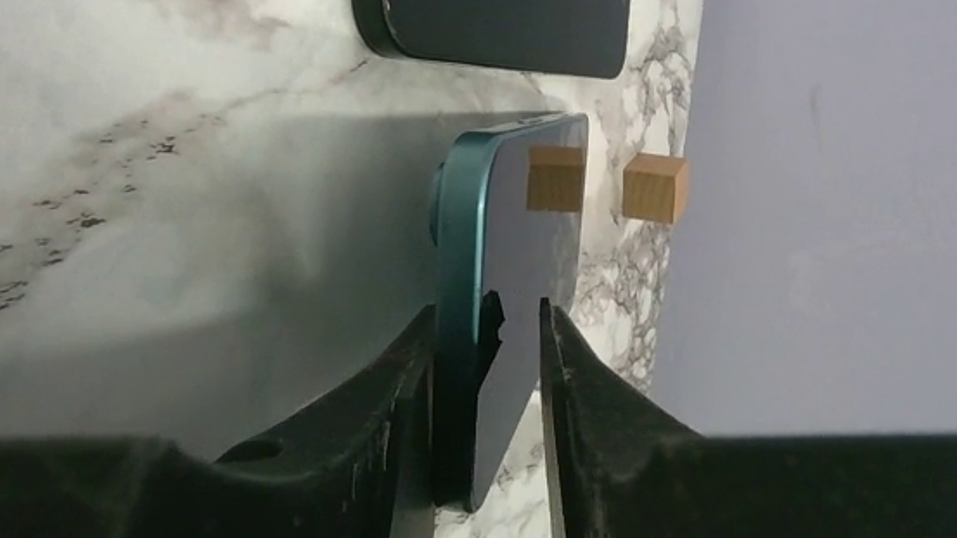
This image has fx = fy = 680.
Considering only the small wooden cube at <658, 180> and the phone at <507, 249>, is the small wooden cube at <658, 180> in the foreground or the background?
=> the background
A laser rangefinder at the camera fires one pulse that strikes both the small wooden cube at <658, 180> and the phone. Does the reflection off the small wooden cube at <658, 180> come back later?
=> yes
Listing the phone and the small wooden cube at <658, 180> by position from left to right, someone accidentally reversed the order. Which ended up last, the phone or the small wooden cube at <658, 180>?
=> the phone
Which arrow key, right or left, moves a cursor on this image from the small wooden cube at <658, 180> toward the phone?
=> left
